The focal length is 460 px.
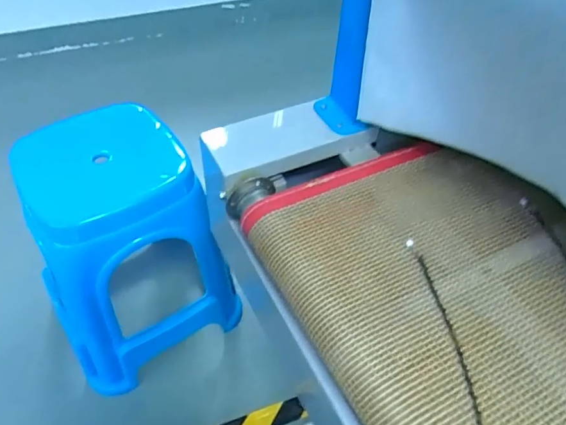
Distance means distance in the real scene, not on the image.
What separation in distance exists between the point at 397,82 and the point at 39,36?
1.61m

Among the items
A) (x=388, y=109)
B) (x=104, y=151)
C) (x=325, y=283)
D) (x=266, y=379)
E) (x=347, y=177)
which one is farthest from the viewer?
(x=266, y=379)

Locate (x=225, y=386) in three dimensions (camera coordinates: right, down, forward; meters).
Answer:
(-0.132, 0.396, 1.049)

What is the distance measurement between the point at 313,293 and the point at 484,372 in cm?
16.2

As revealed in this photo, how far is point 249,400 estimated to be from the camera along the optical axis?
3.384ft

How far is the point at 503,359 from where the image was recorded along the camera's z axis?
0.41m

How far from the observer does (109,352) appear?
878 mm

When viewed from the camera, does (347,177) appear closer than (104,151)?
Yes

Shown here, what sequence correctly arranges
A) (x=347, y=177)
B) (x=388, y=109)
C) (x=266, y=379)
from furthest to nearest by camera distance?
(x=266, y=379) > (x=388, y=109) > (x=347, y=177)

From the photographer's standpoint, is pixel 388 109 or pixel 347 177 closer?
pixel 347 177

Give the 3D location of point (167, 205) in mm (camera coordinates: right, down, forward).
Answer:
(-190, -12, 755)

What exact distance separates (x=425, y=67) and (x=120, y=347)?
71.3 cm

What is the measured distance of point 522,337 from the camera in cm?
43.0

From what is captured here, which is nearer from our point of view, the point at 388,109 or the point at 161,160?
the point at 388,109

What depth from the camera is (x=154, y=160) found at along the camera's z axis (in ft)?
2.63

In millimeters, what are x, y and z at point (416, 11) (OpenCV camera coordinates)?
(156, -235, 547)

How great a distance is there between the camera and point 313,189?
1.737 feet

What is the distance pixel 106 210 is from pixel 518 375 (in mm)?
584

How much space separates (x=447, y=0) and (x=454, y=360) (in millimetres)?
396

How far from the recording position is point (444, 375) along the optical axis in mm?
399

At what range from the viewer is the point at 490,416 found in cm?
37.5

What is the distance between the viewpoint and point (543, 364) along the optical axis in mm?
413

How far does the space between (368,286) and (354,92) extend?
276mm
